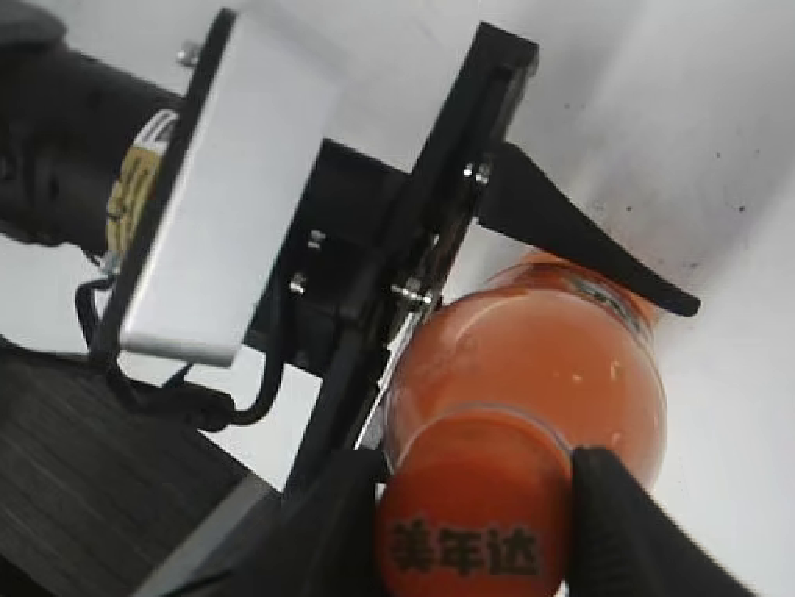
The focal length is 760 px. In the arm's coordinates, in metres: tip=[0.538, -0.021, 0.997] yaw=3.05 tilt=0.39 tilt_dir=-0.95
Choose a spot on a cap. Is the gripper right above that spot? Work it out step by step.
Cap: at (474, 541)
Where the gripper would land: (477, 507)
Offset right in the picture ~ 0.004 m
Offset up in the picture ~ 0.001 m
Picture right, in the arm's axes = (cos(yaw), sin(yaw)) = (cos(3.05), sin(3.05)) = (-0.996, 0.091)
Picture up, in the arm's axes = (-sin(yaw), cos(yaw)) = (-0.091, -0.996)
Move = offset right * picture right + offset up * picture up = 0.004 * (-0.996, 0.091) + 0.001 * (-0.091, -0.996) = (-0.004, -0.001) m
Goal = tip + move = (0.538, -0.021) + (-0.004, -0.001) = (0.534, -0.022) m
Distance to move = sqrt((-0.004)**2 + (-0.001)**2) = 0.004 m
Lined up (within 0.02 m)? 0.004 < 0.02, so yes
